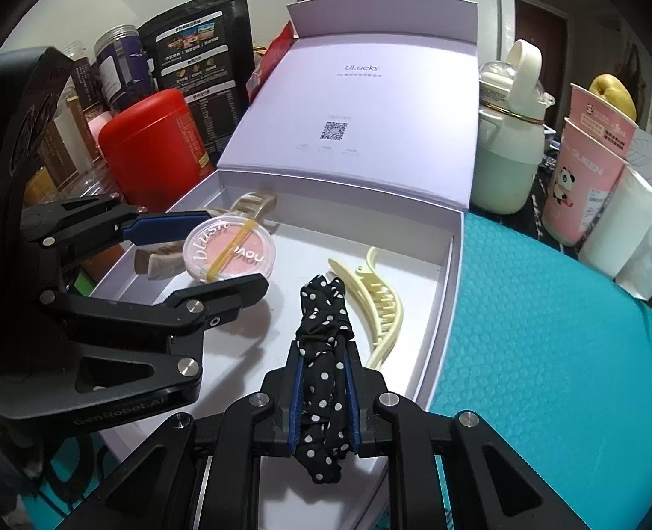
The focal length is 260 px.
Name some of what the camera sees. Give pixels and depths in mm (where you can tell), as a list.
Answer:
- open box (454,261)
- polka-dot scrunchie (324,372): 98 mm
- yellow clip (379,303): 159 mm

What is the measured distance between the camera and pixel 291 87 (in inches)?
8.78

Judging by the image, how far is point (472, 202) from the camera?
0.809 ft

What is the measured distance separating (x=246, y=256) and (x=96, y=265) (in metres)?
0.176

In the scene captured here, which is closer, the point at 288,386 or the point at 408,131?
the point at 288,386

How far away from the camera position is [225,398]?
14.1cm

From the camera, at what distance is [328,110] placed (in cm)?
20.1

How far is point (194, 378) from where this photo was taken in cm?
6.8

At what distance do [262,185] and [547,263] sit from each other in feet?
0.884

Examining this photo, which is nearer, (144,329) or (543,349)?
(144,329)

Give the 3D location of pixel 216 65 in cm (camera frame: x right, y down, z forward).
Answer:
(-12.3, -23.1, 21.9)

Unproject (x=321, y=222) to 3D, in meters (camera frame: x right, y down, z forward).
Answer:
(-0.004, -0.036, 0.221)

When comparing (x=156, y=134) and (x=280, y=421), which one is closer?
(x=280, y=421)

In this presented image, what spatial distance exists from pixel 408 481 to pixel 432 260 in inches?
6.80

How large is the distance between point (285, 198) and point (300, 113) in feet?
0.267

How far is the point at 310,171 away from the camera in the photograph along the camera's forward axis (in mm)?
193

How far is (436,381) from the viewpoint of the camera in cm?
8.9

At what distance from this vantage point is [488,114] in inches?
6.81
